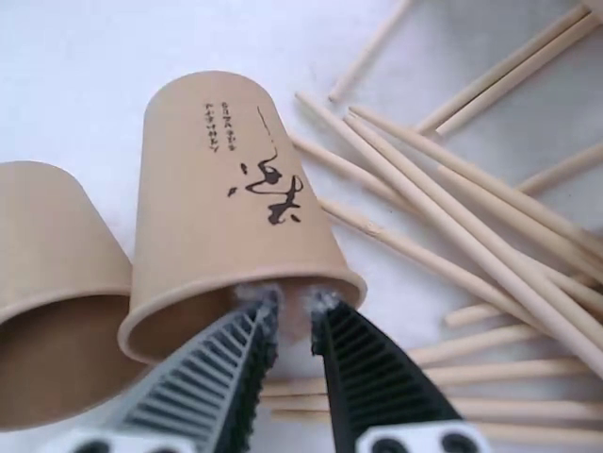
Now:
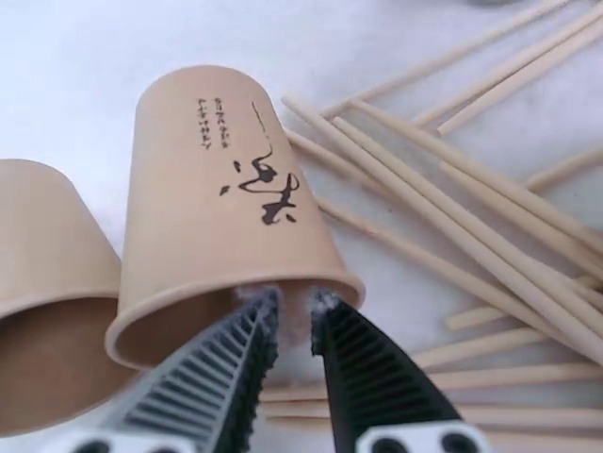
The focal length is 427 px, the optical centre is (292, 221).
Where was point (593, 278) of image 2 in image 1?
[586, 277]
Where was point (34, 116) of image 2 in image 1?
[41, 119]
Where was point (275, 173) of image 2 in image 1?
[280, 175]
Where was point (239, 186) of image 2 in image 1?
[246, 187]
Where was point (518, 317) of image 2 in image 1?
[513, 314]
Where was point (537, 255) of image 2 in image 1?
[532, 254]
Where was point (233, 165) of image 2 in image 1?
[240, 167]
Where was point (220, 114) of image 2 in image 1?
[227, 118]
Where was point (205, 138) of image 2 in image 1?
[213, 141]
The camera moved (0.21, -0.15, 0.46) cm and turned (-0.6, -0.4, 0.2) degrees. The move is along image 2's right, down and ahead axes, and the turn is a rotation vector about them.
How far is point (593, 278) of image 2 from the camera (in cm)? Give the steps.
In image 1: (586, 277)
Lens distortion: small
With the camera's turn undone = (586, 277) rotated by (0.6, 0.4, -0.2) degrees = (590, 272)
Disparity in y = 272 - 278 = -6 px, too small to triangulate
Depth ≈ 11.9 cm
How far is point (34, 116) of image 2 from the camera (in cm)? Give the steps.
In image 1: (41, 119)
Lens distortion: small
With the camera's turn undone = (41, 119) rotated by (0.6, 0.4, -0.2) degrees = (44, 116)
Disparity in x = 44 - 34 = 10 px
Pixels from centre = 44 - 292 = -248 px
Depth = (focal length × move right - pixels from centre × move ahead) / disparity = (427 × 0.21 - (-248) × 0.46) / 10 = (89.67 - (-114.08)) / 10 = 203.75 / 10 = 20.4 cm
